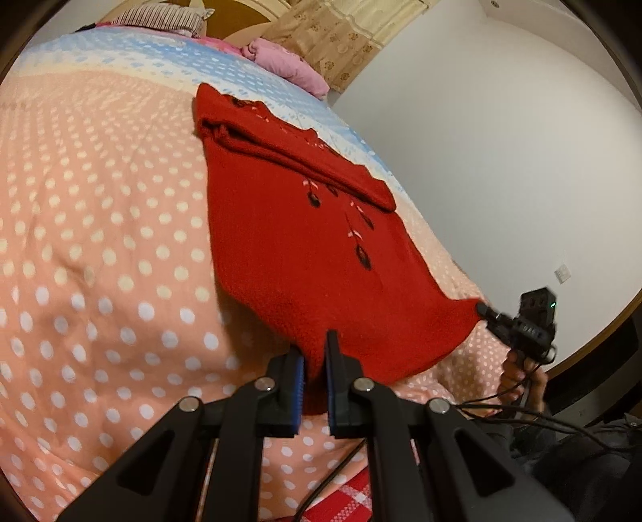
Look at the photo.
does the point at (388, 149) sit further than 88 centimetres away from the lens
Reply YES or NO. YES
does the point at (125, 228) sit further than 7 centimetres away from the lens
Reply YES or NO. YES
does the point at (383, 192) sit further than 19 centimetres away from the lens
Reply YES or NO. YES
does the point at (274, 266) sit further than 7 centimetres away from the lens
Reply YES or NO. YES
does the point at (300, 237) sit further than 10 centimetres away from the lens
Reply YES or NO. YES
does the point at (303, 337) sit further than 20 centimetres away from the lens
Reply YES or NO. NO
